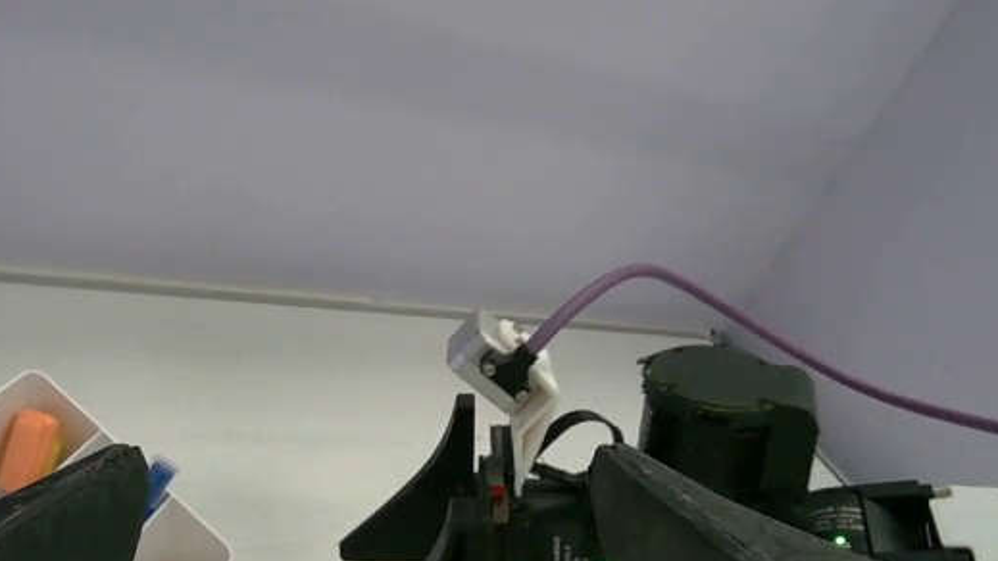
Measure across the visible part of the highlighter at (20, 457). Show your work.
Actual size ≈ 2.4 cm
Endpoints: (2, 452), (48, 465)
Size in pixels = √((48 - 2)² + (465 - 452)²) = 48 px
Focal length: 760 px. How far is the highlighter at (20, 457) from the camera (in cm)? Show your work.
Distance from the camera = focal length · actual size / size in pixels = 760 · 2.4 / 48 = 38.0 cm
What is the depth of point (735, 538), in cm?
9.3
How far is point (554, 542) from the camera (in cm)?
34.4
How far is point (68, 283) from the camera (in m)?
0.699
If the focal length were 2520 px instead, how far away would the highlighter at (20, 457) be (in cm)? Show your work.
Distance from the camera = focal length · actual size / size in pixels = 2520 · 2.4 / 48 = 126.0 cm
